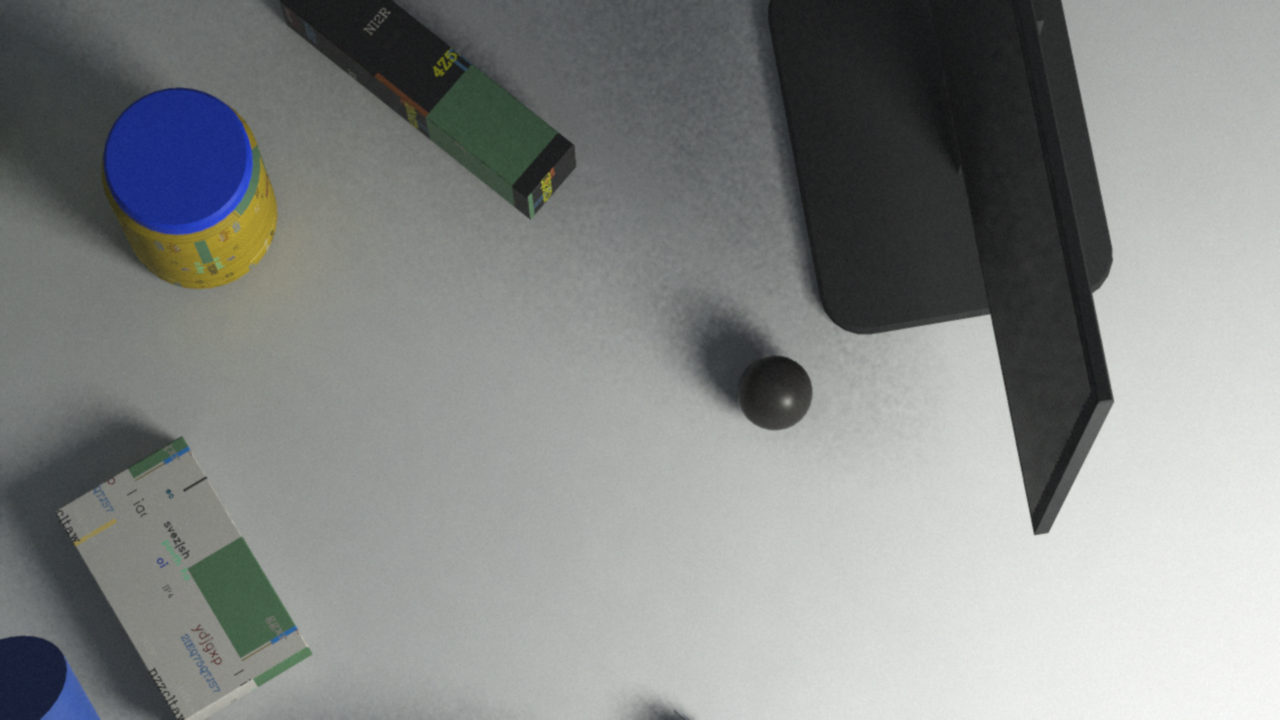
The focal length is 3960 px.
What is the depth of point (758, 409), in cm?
222.0
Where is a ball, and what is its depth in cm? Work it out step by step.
Location: (774, 392)
Edges: (741, 376), (808, 409)
Size in pixels = √((808 - 741)² + (409 - 376)²) = 75 px
Real size ≈ 4.2 cm
Depth = focal length × real size / size in pixels = 3960 × 4.2 / 75 = 221.8 cm
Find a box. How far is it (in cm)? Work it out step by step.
Location: (183, 583)
Edges: (117, 474), (248, 692)
Size in pixels = √((248 - 117)² + (692 - 474)²) = 254 px
Real size ≈ 14.5 cm
Depth = focal length × real size / size in pixels = 3960 × 14.5 / 254 = 226.1 cm
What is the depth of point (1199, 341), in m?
2.264
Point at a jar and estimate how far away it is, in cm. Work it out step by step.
Location: (189, 188)
Edges: (117, 219), (261, 157)
Size in pixels = √((261 - 117)² + (219 - 157)²) = 157 px
Real size ≈ 8.6 cm
Depth = focal length × real size / size in pixels = 3960 × 8.6 / 157 = 216.9 cm
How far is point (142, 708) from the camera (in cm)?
221.8
